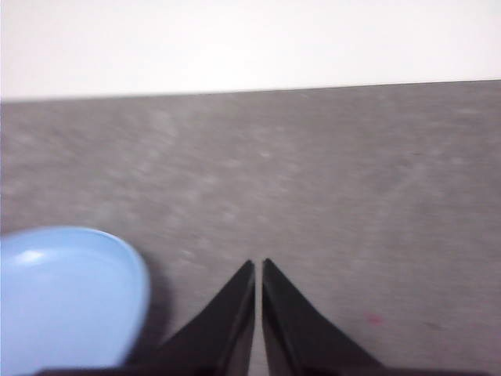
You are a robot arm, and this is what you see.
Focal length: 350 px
Along the approach direction, how far is the blue plate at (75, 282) past the fingertips?
A) 25 centimeters B) 45 centimeters C) 14 centimeters
Answer: C
Relative to the TCP, is the blue plate off to the right?
A) Yes B) No
Answer: B
In the end effector frame, what up/down move lines me up with the blue plate?
A) up: 10 centimeters B) down: 10 centimeters
Answer: B
